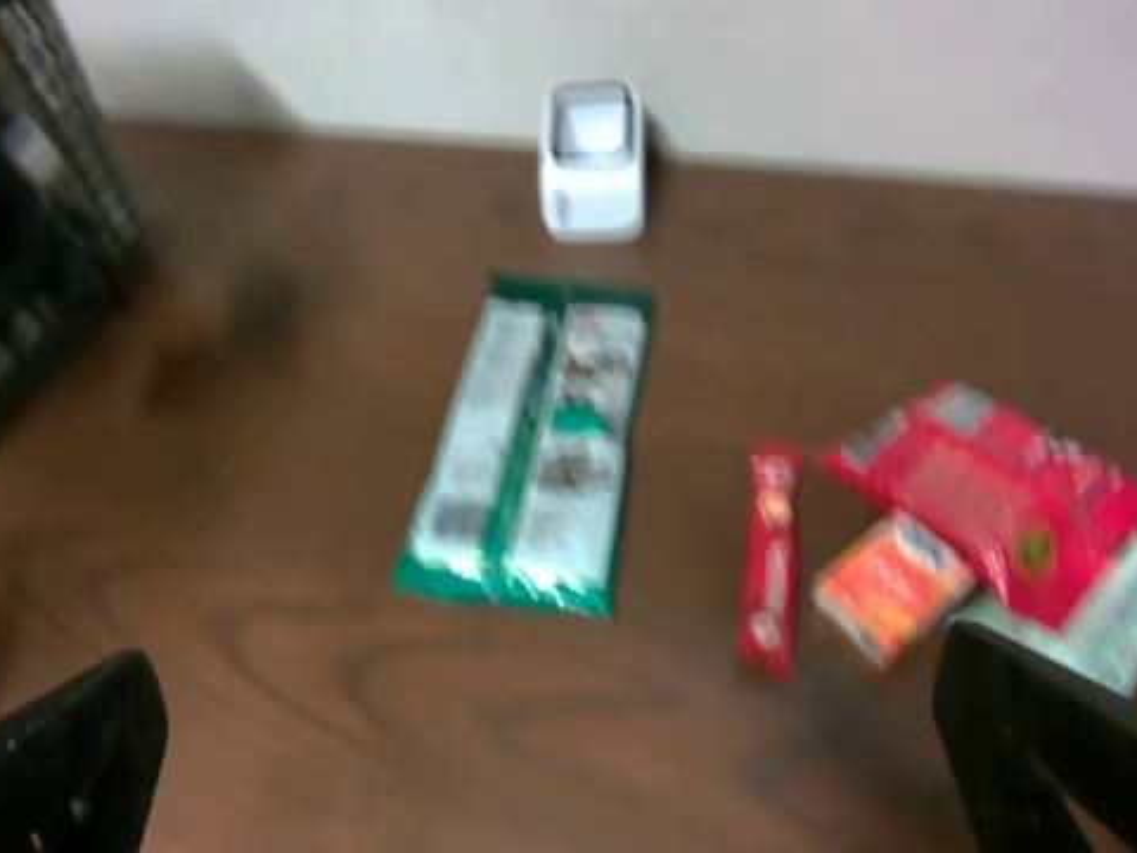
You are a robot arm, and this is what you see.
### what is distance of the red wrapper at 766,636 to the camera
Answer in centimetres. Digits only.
43.9

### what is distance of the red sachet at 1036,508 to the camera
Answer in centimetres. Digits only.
42.2

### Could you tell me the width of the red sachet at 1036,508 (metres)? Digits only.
0.087

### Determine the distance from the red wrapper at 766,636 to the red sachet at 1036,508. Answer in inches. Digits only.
6.5

